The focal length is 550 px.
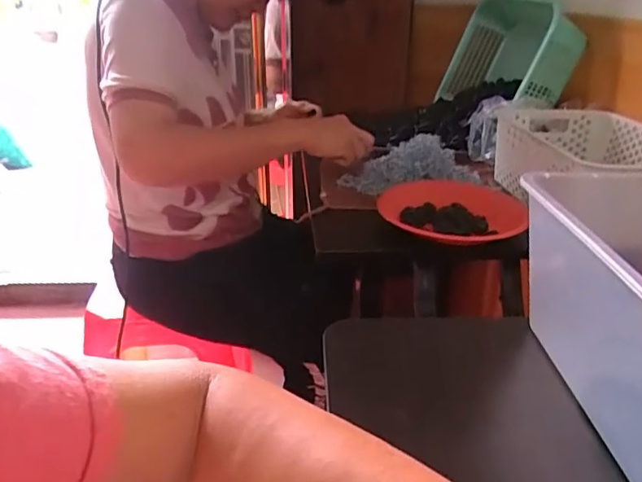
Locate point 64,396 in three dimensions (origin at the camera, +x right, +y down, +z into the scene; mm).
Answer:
(-103, 63, 224)

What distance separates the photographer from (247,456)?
0.250 meters

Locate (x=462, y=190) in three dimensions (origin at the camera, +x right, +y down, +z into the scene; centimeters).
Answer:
(20.6, -7.3, 78.6)

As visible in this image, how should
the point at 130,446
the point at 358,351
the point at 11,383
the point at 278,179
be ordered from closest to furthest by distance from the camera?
the point at 11,383 → the point at 130,446 → the point at 358,351 → the point at 278,179

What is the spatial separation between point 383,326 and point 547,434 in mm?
189

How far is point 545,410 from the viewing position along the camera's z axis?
51.6 cm

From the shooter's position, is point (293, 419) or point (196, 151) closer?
point (293, 419)

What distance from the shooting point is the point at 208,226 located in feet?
3.250

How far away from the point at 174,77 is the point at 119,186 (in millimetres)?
200

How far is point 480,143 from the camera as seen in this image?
94.3 centimetres

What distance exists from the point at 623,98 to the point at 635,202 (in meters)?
0.427

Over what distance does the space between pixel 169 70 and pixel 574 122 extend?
26.09 inches

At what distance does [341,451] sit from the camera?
0.805ft

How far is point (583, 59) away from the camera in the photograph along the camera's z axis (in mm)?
986

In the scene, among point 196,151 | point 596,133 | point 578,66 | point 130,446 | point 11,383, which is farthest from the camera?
point 578,66

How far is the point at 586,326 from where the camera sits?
0.480 m

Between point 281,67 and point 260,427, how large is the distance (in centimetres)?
170.4

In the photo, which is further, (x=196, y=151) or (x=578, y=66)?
(x=578, y=66)

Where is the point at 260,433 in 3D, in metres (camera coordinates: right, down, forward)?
(-0.028, 0.091, 0.259)

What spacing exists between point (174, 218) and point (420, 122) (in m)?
0.533

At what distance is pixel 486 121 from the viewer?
3.066ft

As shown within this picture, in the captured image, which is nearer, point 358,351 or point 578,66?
point 358,351

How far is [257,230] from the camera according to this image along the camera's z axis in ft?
3.490
